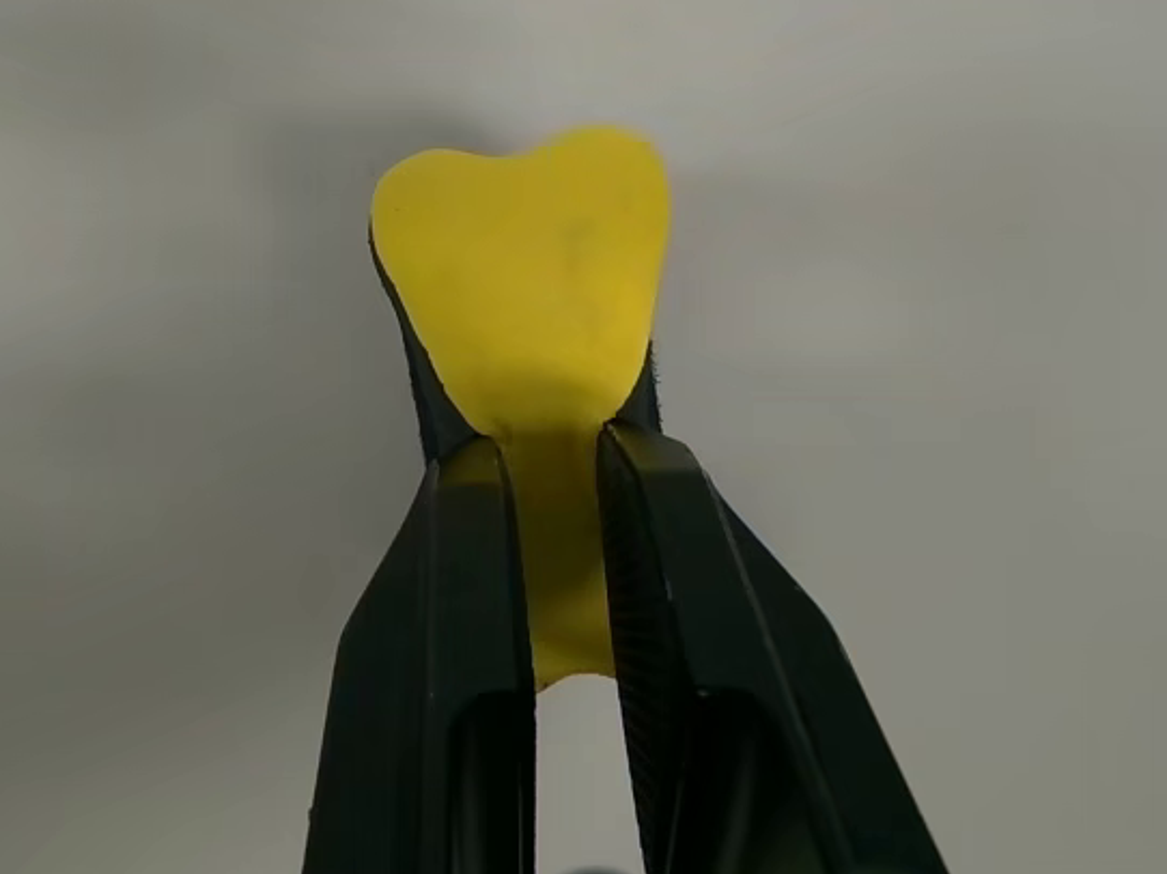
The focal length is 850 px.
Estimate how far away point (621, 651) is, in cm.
8.4
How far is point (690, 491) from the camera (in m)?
0.075
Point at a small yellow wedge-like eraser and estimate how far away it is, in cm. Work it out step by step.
Pixel: (524, 259)
Edge pixels: (512, 156), (587, 670)
Size in the image = √((587 - 512)² + (670 - 156)²) = 519 px
Actual size ≈ 5.9 cm
Depth = focal length · actual size / size in the image = 850 · 5.9 / 519 = 9.7 cm
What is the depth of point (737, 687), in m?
0.061
